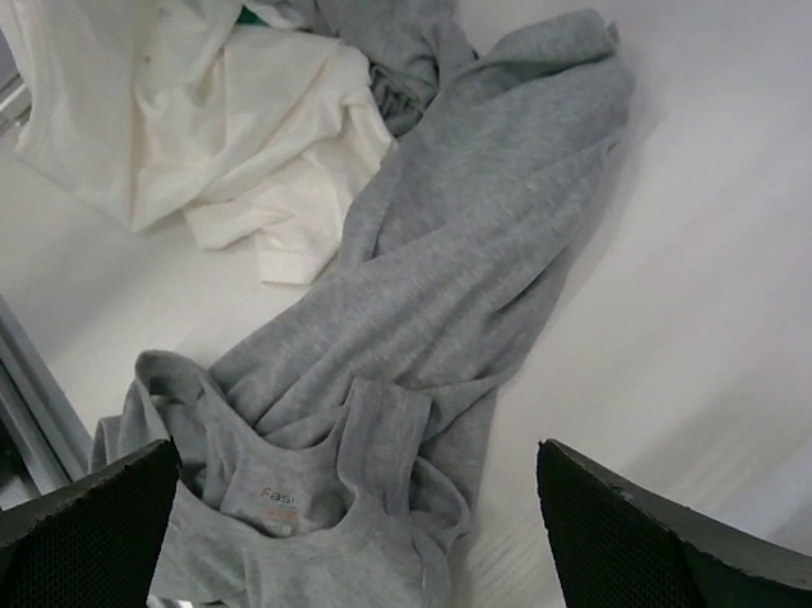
### If a printed copy of the photo were rotated by 180 degrees once, where would the white cloth seen at [174, 107] be, left or right?
Right.

### Assuming grippers parked at each side edge of the image and the closer one picks things up, will the left gripper pick up the white cloth seen at [174, 107]?
Yes.

